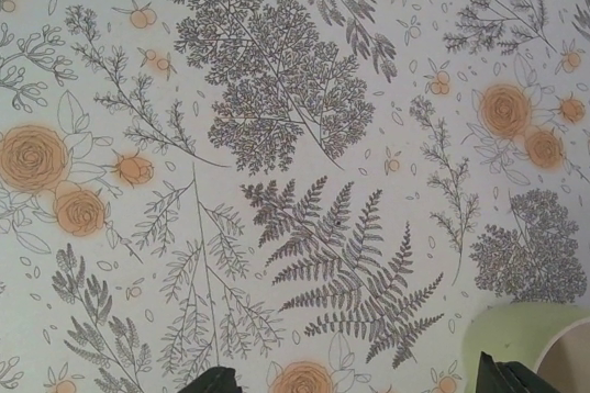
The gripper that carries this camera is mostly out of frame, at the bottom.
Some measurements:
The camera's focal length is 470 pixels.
the light green mug near x=563, y=368 offset from gripper (L/R) (centimeters) = right: 12.7
forward distance from the jaw tips along the gripper's axis to the light green mug near x=563, y=368 (centimeters) = 17.0
